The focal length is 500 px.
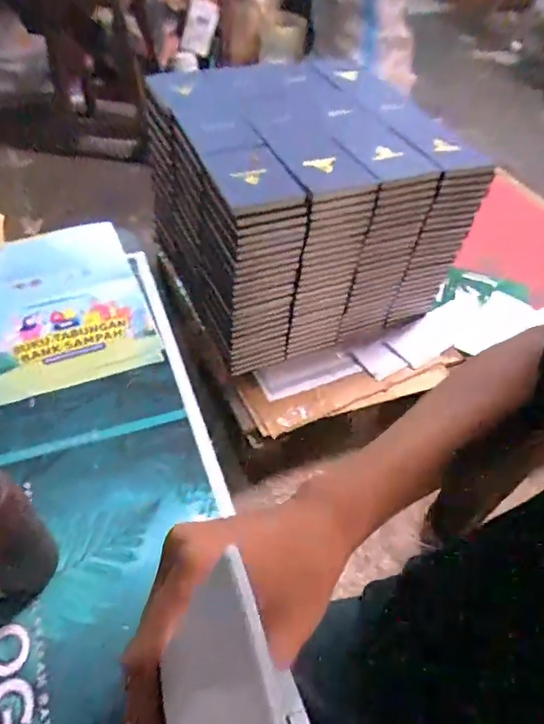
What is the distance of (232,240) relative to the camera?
3.309ft

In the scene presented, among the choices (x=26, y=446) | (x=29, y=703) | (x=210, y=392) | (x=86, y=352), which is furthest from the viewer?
(x=210, y=392)

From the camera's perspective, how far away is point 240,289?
3.666ft

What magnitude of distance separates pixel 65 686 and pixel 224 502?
146mm

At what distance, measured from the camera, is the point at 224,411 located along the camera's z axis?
118.4 centimetres

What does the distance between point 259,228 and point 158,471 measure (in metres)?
0.70

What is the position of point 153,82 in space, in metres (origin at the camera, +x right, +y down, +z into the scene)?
(-0.321, -0.756, 1.353)

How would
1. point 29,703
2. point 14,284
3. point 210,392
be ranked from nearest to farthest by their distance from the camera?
point 29,703 → point 14,284 → point 210,392

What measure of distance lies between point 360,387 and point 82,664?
3.397ft

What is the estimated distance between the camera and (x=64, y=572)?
1.079 feet

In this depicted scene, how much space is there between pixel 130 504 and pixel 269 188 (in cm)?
84.3

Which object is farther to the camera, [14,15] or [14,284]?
[14,15]

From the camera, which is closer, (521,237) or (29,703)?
(29,703)

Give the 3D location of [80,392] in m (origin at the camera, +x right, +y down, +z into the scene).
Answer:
(-0.162, 0.026, 0.424)

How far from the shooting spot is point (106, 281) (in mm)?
518

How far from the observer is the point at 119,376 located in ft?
1.44

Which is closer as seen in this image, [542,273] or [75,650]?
[75,650]

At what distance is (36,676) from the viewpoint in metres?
0.29

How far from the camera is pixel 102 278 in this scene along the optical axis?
521 millimetres

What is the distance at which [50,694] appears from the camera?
287mm

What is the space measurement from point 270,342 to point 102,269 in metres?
0.75

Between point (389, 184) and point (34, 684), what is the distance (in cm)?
96.9

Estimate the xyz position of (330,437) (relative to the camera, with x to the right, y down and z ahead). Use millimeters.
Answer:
(141, 182, 1216)
